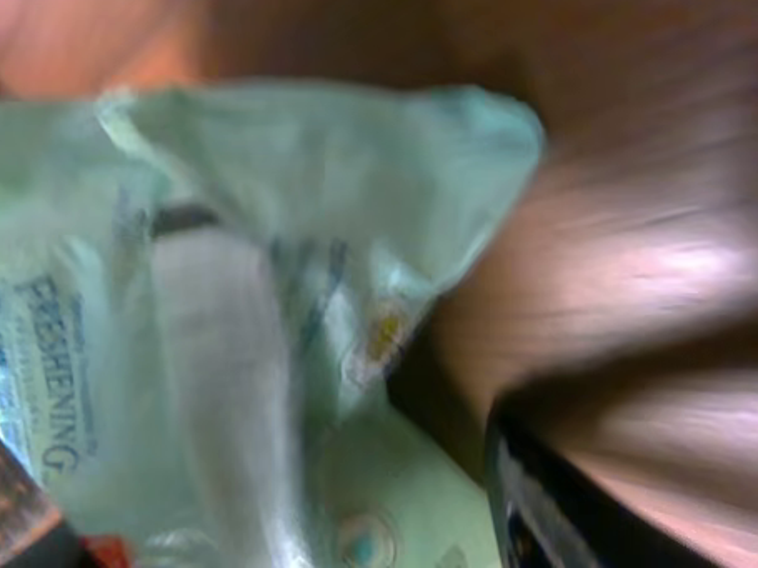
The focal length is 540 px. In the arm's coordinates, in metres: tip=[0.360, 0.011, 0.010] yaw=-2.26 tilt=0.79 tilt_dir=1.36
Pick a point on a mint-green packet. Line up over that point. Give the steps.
Mint-green packet: pixel (34, 333)
Where the gripper would land: (397, 382)
Gap right in the picture ~ -0.025 m
Gap up in the picture ~ 0.039 m
Picture right, in the arm's axes = (cos(yaw), sin(yaw)) = (cos(-2.26), sin(-2.26)) = (-0.636, -0.772)
Picture up, in the arm's axes = (-sin(yaw), cos(yaw)) = (0.772, -0.636)
Move = gap right * picture right + gap up * picture up = -0.025 * (-0.636, -0.772) + 0.039 * (0.772, -0.636) = (0.046, -0.006) m
Goal = tip + move = (0.360, 0.011) + (0.046, -0.006) = (0.406, 0.005) m
Distance to move = sqrt(0.046**2 + (-0.006)**2) = 0.046 m
Lined up to begin with (within 0.02 m)? 0.046 >= 0.02, so no
